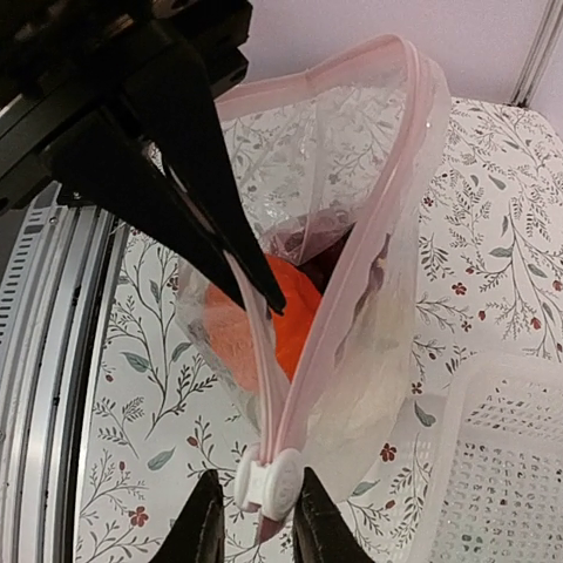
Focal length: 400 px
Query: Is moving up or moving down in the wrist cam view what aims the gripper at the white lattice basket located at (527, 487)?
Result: Down
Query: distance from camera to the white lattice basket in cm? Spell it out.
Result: Twenty-eight centimetres
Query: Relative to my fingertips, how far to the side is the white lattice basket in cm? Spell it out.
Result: Right by twenty-six centimetres
